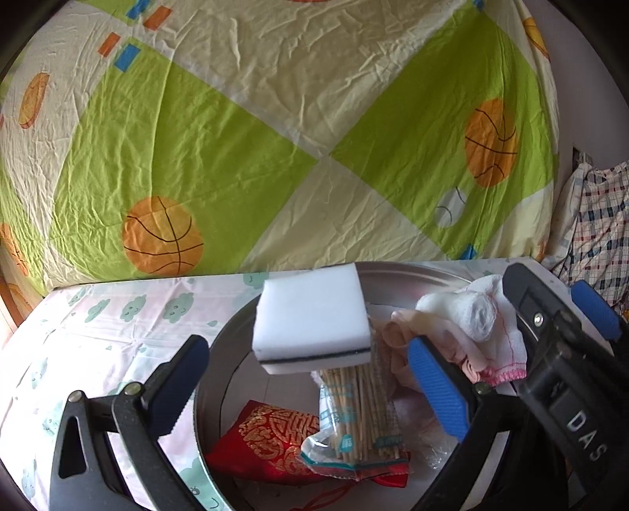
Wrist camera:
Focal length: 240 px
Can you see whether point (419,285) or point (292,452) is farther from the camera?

point (419,285)

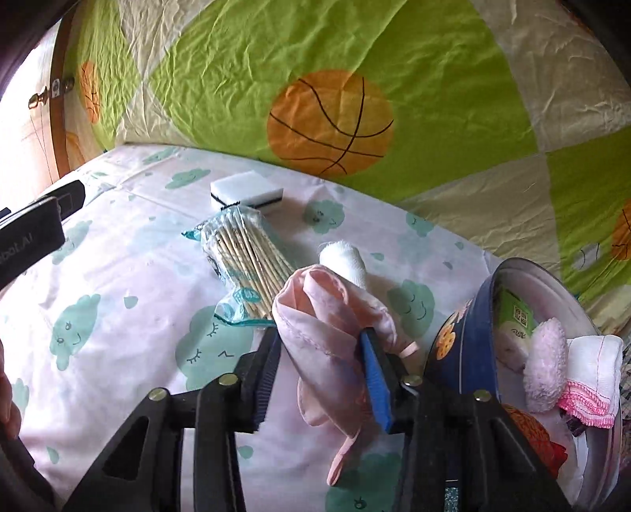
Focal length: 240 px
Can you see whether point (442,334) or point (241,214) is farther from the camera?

point (241,214)

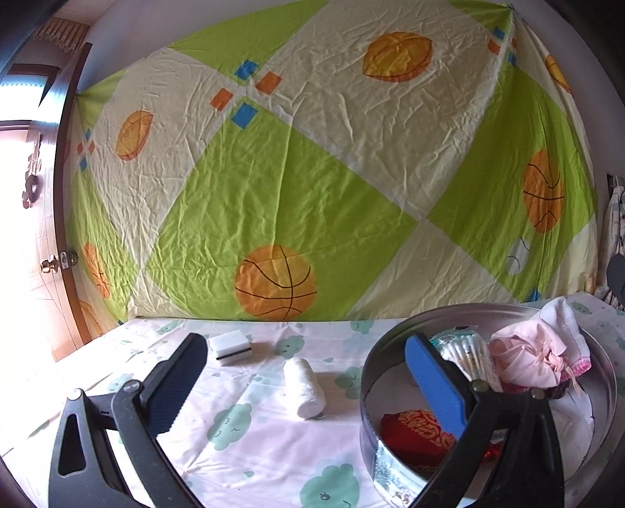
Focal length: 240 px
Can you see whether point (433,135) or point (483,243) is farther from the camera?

point (483,243)

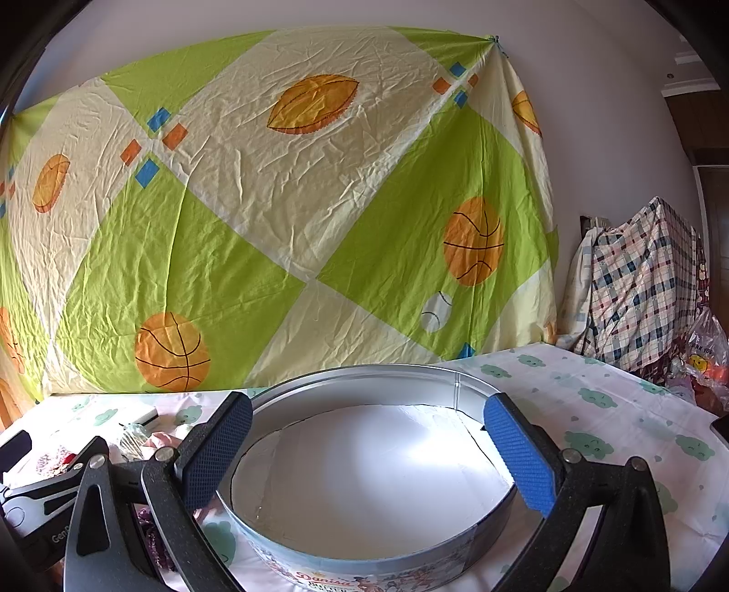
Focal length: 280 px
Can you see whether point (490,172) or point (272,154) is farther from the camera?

point (490,172)

